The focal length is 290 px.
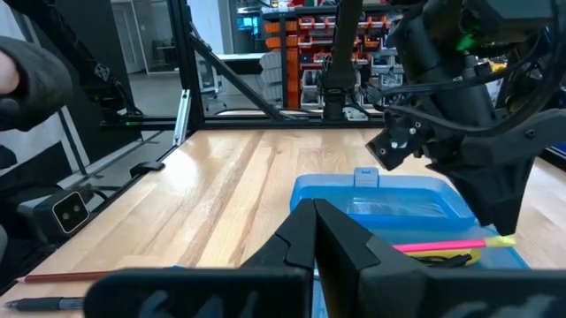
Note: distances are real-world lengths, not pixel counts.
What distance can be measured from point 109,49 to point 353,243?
3171 mm

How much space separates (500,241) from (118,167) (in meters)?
2.74

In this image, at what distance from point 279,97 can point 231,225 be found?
2302 mm

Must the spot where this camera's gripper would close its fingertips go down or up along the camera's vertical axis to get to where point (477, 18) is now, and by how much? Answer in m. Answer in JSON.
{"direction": "up", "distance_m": 0.114}

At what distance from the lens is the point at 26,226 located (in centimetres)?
34.9

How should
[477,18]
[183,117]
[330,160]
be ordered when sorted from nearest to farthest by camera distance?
[477,18]
[330,160]
[183,117]

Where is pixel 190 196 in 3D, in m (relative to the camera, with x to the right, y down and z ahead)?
(-0.145, 0.056, 0.442)

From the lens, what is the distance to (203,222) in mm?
380

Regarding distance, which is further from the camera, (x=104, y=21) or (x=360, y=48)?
(x=104, y=21)

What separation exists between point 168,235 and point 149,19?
482.1 centimetres

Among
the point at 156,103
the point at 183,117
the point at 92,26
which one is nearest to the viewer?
the point at 183,117

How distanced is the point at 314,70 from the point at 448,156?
7.217ft

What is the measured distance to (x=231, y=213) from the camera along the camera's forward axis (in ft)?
1.30

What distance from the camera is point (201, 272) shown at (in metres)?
0.04

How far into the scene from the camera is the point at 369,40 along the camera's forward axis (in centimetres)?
203.5

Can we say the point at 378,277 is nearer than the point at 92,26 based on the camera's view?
Yes

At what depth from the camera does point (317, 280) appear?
0.28 meters

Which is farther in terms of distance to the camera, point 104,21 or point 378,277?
point 104,21

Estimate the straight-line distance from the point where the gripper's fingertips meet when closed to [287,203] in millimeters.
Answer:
306

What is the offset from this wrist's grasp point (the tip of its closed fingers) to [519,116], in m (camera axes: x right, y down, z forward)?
(0.131, -0.045, 0.062)

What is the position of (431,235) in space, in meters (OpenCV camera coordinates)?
(0.160, 0.082, 0.312)

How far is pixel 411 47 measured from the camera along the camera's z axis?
249mm

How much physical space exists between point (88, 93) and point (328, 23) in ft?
6.13

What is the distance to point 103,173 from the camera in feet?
7.77

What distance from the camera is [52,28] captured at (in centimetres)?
55.0

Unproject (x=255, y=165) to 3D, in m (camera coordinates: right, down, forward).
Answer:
(-0.054, 0.010, 0.531)

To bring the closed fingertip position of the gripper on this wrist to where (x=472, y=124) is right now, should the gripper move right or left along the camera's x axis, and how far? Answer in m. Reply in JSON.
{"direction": "right", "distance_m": 0.142}
